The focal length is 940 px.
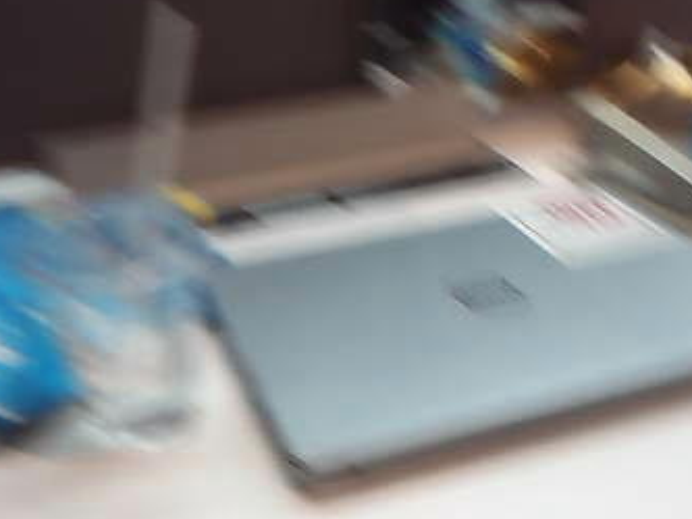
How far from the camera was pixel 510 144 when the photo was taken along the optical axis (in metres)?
0.873

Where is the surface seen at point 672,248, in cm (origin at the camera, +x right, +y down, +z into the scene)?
(21.8, -0.7, 63.3)

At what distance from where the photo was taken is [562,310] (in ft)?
1.857

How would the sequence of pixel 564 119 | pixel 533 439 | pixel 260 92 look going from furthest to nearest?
1. pixel 564 119
2. pixel 260 92
3. pixel 533 439

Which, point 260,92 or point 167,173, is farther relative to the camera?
point 260,92

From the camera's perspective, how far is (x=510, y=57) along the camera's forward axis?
3.009ft

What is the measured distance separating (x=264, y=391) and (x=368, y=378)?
57 mm

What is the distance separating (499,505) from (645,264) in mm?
235

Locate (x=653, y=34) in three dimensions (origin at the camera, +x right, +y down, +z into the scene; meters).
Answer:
(0.307, -0.223, 0.969)

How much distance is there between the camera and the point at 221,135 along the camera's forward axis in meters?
0.786

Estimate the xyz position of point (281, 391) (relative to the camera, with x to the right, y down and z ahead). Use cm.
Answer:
(-3.5, 7.1, 50.3)

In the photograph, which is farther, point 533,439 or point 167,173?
point 167,173

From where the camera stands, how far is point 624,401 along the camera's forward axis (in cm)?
50.9

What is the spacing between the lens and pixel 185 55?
79.8cm

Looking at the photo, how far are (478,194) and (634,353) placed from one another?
282 millimetres

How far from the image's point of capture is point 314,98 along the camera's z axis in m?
0.853

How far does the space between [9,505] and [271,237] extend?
1.033 feet

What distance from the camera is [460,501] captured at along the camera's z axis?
1.479 feet

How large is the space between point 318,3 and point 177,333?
1.410 feet

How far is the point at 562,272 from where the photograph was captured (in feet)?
1.997

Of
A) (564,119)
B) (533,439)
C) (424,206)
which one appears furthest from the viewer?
(564,119)

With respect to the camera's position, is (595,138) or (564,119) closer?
(595,138)
